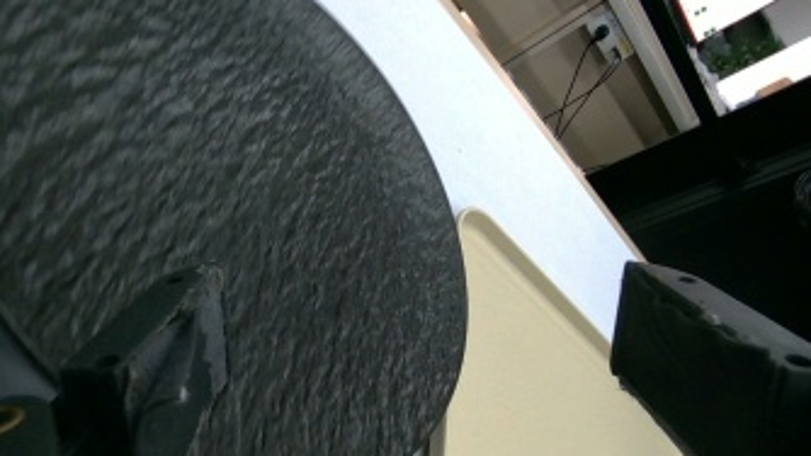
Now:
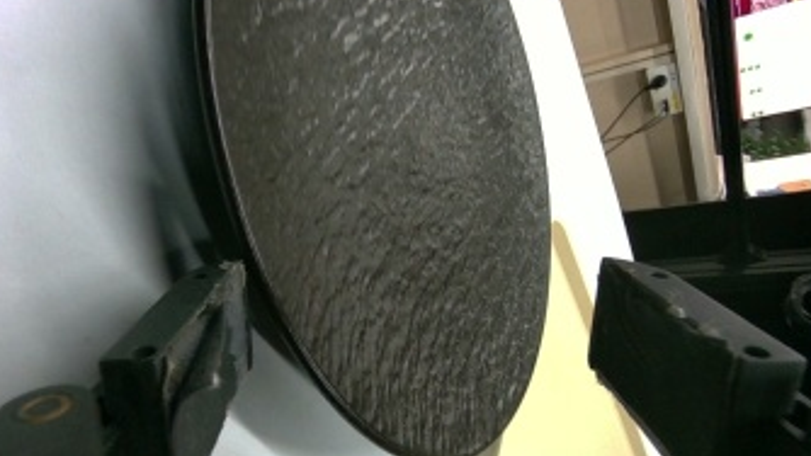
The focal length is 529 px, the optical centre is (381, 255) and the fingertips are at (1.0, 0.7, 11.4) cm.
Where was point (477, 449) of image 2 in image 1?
out of view
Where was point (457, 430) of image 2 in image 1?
[365, 451]
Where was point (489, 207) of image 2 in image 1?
[379, 223]
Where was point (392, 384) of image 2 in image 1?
[268, 430]
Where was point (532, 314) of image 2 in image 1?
[452, 311]
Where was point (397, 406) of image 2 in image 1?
[274, 449]
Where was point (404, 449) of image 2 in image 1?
out of view
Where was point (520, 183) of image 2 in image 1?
[409, 190]
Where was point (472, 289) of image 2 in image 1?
[373, 308]
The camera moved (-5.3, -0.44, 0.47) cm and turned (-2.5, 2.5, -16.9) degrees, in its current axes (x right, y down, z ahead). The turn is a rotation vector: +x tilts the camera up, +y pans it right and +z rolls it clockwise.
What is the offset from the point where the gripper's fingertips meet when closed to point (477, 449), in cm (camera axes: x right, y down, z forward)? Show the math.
Same point in image 1: out of view, so can't triangulate
Estimated depth ≈ 17.1 cm
Right of the camera = (x - centre x) × depth / focal length = (477 - 381) × 17.1 / 529 = 3.1 cm
Down from the camera = (y - centre y) × depth / focal length = (449 - 255) × 17.1 / 529 = 6.3 cm
Offset = (right, down, depth) - fingertips = (3.1, 6.3, 17.1) - (1.0, 0.7, 11.4) = (2.1, 5.6, 5.7) cm
Between the fingers? no
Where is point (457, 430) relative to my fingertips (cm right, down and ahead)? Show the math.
Same point in image 1: (365, 451)
Lens distortion: small
Without the rotation = (365, 451) rotated by (2.5, -2.5, 16.9) degrees = (290, 410)
Parallax in x = 290 - 457 = -167 px
Pixels from centre = 290 - 381 = -91 px
Depth = (focal length × move right - pixels from centre × move ahead) / parallax = (529 × (-5.3) - (-91) × 0.47) / (-167) = (-2803.7 - (-42.77)) / (-167) = -2760.93 / (-167) = 16.5 cm
Right of the camera = (x - centre x) × depth / focal length = (457 - 381) × 16.5 / 529 = 2.4 cm
Down from the camera = (y - centre y) × depth / focal length = (430 - 255) × 16.5 / 529 = 5.5 cm
Offset = (right, down, depth) - fingertips = (2.4, 5.5, 16.5) - (1.0, 0.7, 11.4) = (1.4, 4.8, 5.1) cm
Between the fingers? no
